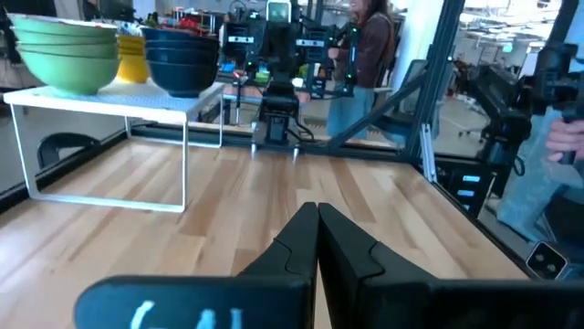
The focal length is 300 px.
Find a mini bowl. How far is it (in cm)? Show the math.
Position in the image: (175, 56)
Endpoints: (146, 55), (217, 57)
Apparent size = √((217 − 146)² + (57 − 55)²) = 71 px
Real size ≈ 10.5 cm
Distance = focal length × real size ÷ apparent size = 300 × 10.5 ÷ 71 = 44.4 cm
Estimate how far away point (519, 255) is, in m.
0.441
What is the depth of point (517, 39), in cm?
379.1
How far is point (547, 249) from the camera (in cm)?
38.8
